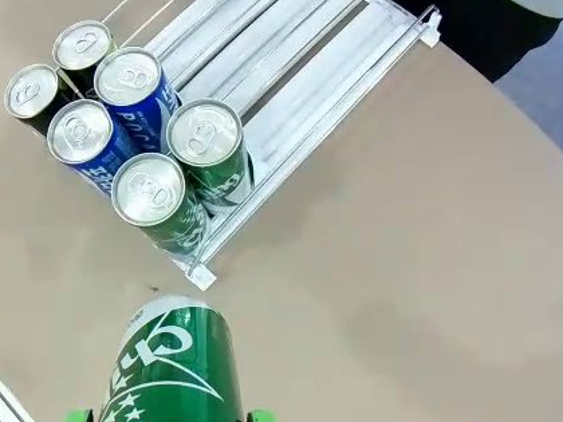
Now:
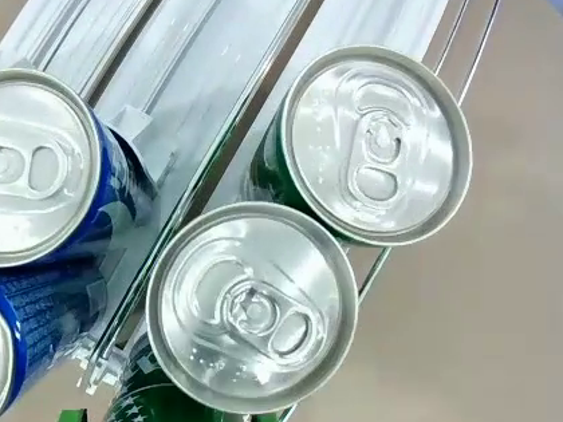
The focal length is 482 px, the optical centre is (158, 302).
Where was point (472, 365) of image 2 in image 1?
[369, 283]
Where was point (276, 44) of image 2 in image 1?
[276, 82]
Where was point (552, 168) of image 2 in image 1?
[451, 175]
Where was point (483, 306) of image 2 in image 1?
[380, 247]
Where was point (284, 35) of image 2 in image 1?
[282, 78]
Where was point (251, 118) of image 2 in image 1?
[253, 116]
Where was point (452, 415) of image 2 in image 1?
[351, 315]
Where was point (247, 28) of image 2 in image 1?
[263, 71]
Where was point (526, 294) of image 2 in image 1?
[416, 248]
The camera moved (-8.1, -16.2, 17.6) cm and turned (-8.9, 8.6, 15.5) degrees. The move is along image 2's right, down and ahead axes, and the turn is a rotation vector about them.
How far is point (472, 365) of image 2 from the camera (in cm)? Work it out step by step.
Same point in image 1: (369, 283)
Lens distortion: too large to triangulate
Depth: about 24.7 cm
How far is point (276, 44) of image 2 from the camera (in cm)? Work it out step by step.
Same point in image 1: (276, 82)
Lens distortion: too large to triangulate
Depth: about 22.9 cm
